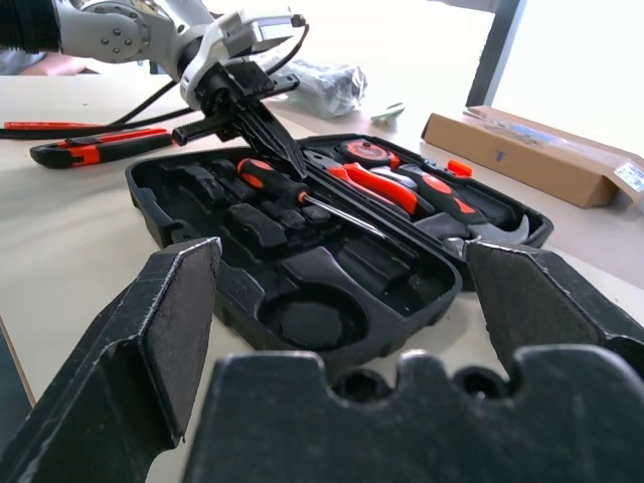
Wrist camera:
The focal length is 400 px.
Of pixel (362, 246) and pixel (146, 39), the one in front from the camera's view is pixel (362, 246).
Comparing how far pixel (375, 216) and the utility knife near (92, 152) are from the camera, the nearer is pixel (375, 216).
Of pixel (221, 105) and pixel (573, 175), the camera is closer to pixel (221, 105).
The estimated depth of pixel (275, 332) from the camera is 7.9 inches.
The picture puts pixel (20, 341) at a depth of 7.9 inches.
